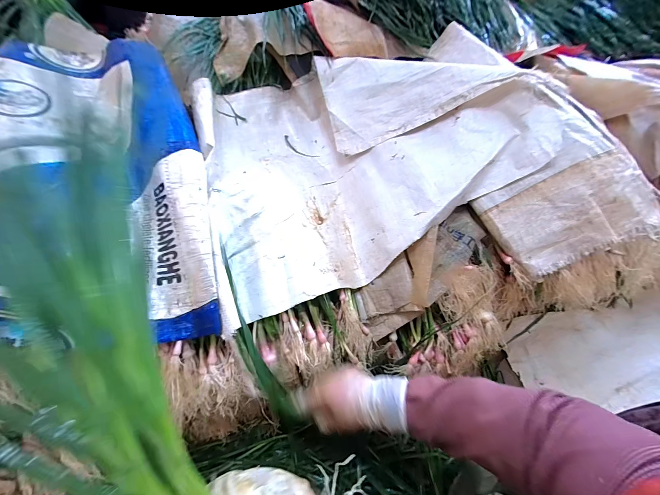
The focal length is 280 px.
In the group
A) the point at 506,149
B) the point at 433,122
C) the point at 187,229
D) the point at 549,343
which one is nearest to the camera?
the point at 187,229

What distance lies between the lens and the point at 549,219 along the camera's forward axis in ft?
1.41

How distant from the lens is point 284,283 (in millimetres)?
470

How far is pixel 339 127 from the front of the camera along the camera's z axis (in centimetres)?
62.4

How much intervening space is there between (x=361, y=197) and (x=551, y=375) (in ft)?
1.90

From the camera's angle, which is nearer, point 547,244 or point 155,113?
point 547,244

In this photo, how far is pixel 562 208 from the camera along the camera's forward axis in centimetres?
42.3

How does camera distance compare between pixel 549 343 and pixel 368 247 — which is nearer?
pixel 368 247

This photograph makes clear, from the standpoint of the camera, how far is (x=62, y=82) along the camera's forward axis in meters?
0.49

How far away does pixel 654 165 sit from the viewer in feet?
1.71

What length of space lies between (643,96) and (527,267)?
1.416 ft

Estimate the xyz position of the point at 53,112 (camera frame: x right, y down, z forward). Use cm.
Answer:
(-43.4, -21.2, 44.0)

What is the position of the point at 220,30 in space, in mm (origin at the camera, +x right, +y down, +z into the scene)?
(-301, -597, 771)

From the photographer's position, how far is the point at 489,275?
0.48 metres

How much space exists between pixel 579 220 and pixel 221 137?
67.2cm

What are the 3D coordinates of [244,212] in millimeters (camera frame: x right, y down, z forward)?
(-155, -64, 506)

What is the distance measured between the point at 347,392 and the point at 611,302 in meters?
0.70

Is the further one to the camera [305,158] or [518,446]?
[305,158]

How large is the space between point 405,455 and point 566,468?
391 millimetres

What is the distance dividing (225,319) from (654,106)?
842 mm

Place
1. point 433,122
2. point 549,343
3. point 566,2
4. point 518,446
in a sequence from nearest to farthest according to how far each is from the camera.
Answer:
point 518,446
point 433,122
point 549,343
point 566,2

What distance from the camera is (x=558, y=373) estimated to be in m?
0.63

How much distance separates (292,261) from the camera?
48.4cm
